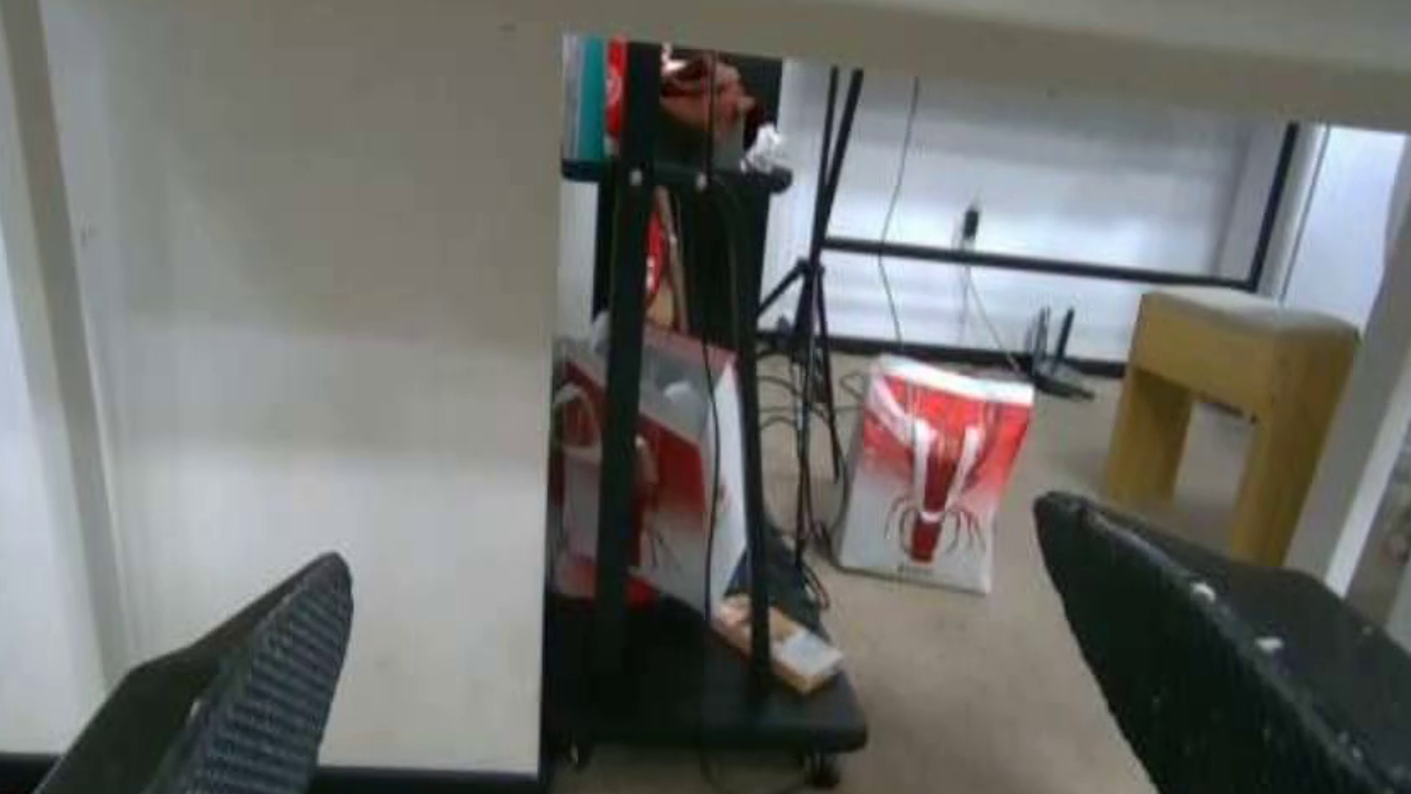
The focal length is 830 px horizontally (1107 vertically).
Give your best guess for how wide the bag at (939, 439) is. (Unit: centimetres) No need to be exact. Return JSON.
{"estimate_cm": 27}
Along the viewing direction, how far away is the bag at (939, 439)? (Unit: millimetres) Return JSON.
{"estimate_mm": 1468}
